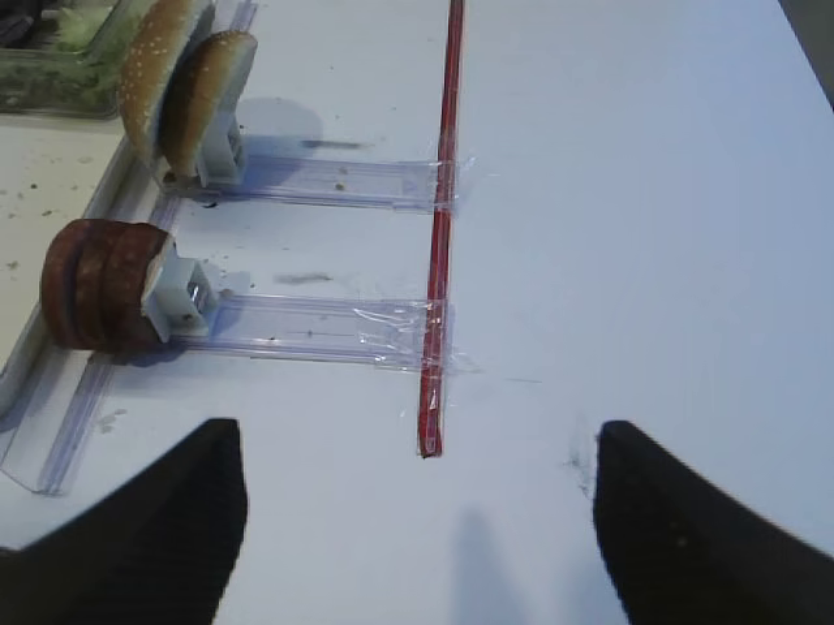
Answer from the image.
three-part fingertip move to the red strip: 1 in to the right, 0 in up, 13 in forward
